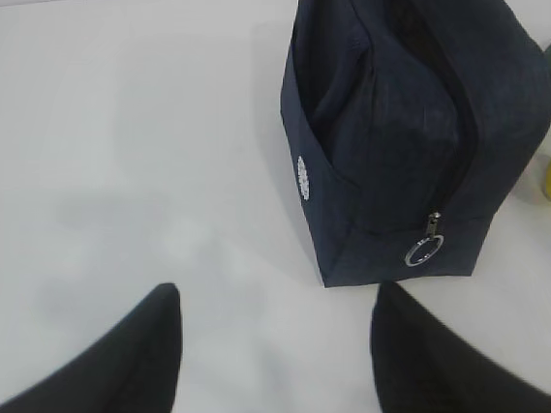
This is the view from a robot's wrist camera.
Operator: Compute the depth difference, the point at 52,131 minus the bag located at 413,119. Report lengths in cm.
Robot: 21.7 centimeters behind.
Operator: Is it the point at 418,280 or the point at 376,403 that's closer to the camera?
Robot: That's the point at 376,403.
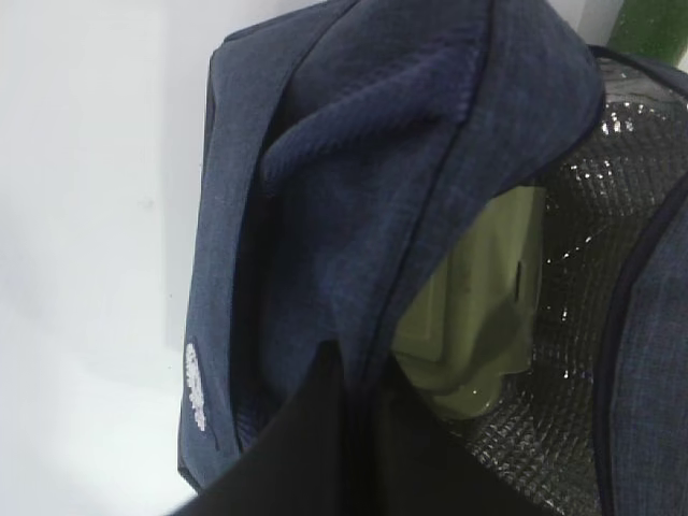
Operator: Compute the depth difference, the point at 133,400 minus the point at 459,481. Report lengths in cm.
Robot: 26.4 centimeters behind.
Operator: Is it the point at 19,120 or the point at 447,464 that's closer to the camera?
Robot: That's the point at 447,464.
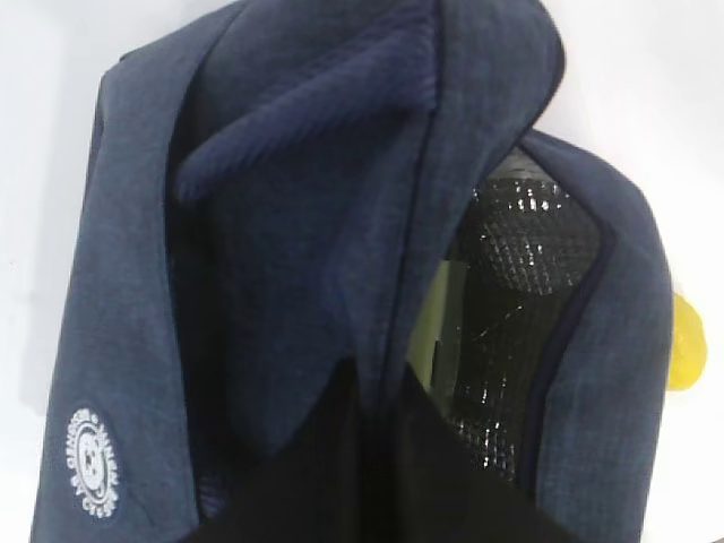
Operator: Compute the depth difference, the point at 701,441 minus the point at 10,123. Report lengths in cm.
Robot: 7.1 centimeters behind.
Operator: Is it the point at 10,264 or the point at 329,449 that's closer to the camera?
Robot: That's the point at 329,449.
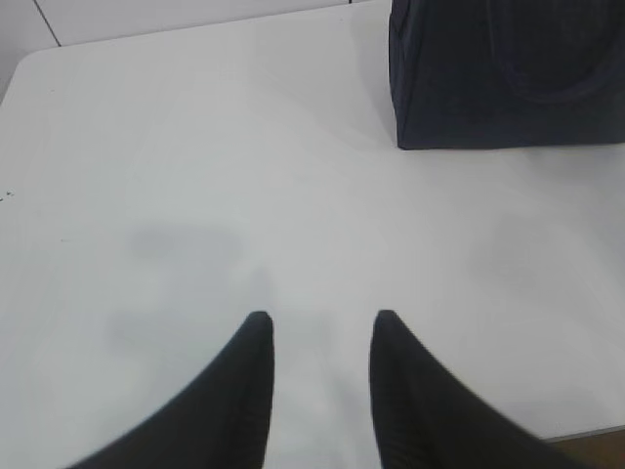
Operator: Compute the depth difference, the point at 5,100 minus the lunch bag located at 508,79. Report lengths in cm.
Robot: 16.2 centimeters behind.
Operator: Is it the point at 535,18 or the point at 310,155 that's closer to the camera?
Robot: That's the point at 535,18.
